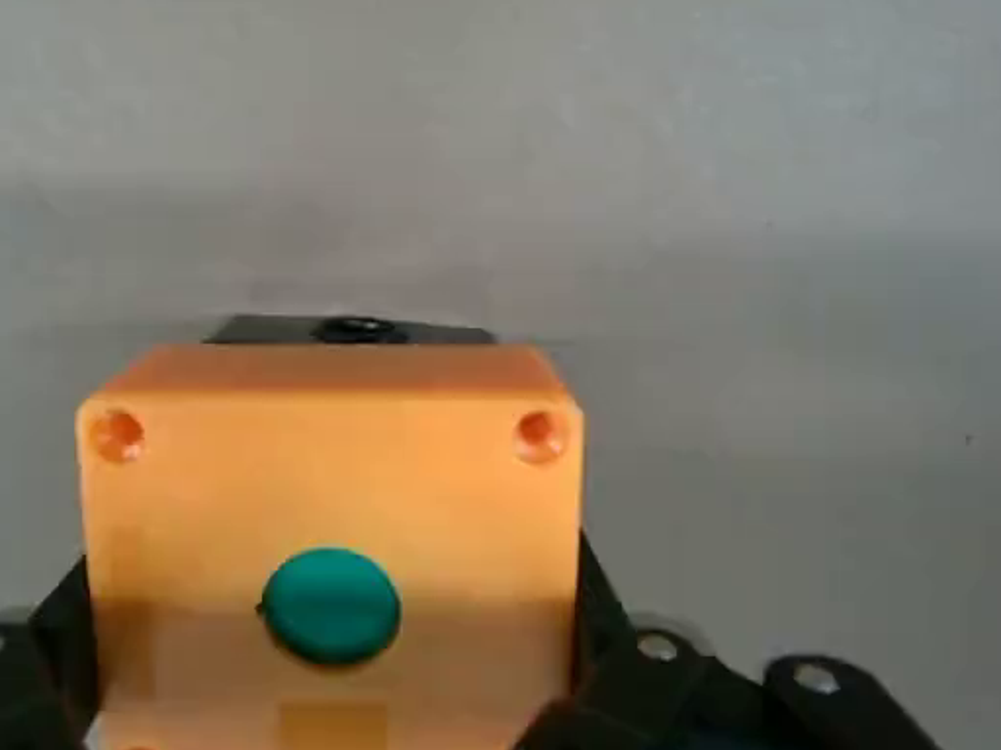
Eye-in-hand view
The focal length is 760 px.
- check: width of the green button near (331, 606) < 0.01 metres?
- no
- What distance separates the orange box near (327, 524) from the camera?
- 11.6 centimetres
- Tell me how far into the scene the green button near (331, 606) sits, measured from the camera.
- 11.8 centimetres
